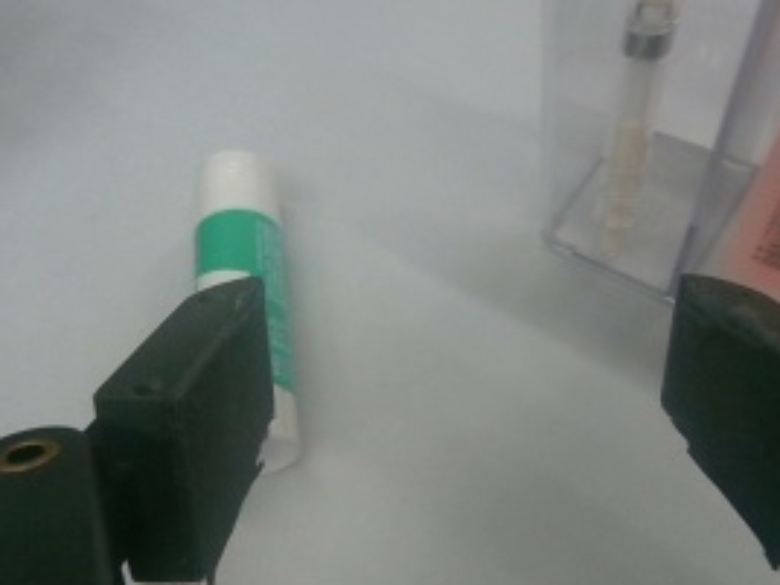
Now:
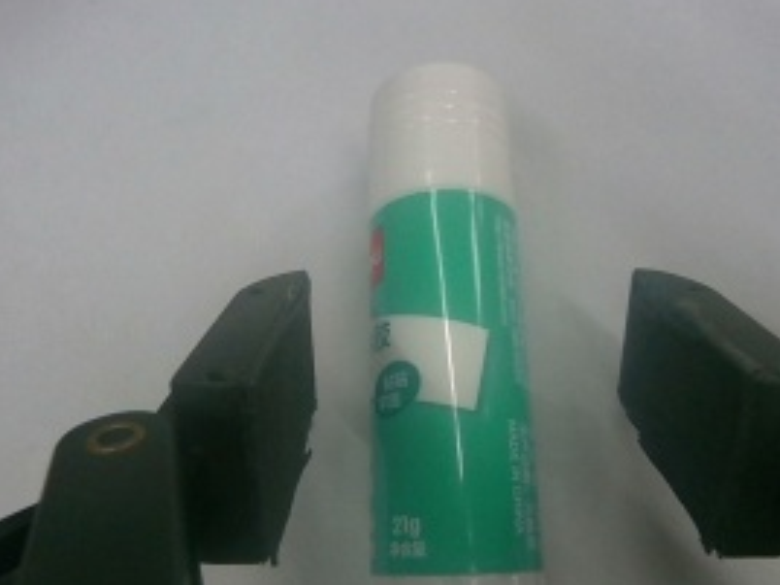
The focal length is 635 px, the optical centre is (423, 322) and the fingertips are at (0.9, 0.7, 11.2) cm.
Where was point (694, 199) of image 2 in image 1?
[401, 208]
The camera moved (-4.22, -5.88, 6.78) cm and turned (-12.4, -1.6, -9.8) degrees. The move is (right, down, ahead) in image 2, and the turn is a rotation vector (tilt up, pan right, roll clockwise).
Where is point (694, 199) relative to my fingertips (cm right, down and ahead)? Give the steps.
In image 1: (401, 208)
Lens distortion: small
Corrected for the turn = (401, 208) rotated by (12.4, 1.6, 9.8) degrees = (451, 58)
Disparity in x = 451 − 694 = -243 px
Pixels from centre = 451 − 423 = 28 px
Depth = (focal length × move right − pixels from centre × move ahead) ÷ disparity = (635 × (-4.22) − 28 × 6.78) ÷ (-243) = (-2679.7 − 189.84) ÷ (-243) = -2869.54 ÷ (-243) = 11.8 cm
Right of the camera = (x − centre x) × depth ÷ focal length = (694 − 423) × 11.8 ÷ 635 = 5.0 cm
Down from the camera = (y − centre y) × depth ÷ focal length = (199 − 322) × 11.8 ÷ 635 = -2.3 cm
From the fingertips = (right, down, depth) − fingertips = (5.0, -2.3, 11.8) − (0.9, 0.7, 11.2) = (4.1, -3.0, 0.6) cm
Between the fingers? no
